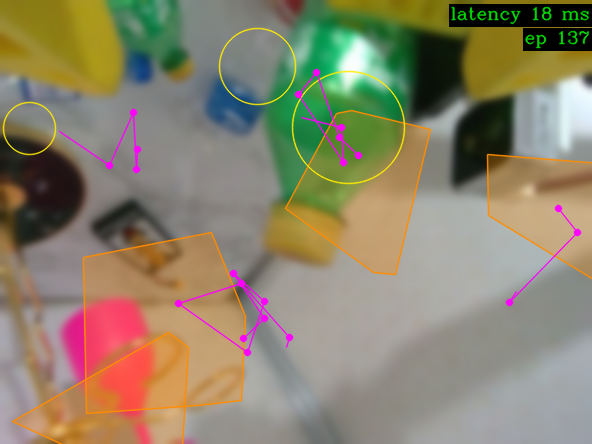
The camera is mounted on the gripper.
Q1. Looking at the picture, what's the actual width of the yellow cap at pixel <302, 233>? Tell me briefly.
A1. The span of the yellow cap at pixel <302, 233> from edge to edge is 2.9 cm.

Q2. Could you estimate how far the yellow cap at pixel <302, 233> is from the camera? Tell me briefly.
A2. The camera sees the yellow cap at pixel <302, 233> at a depth of 13.9 cm.

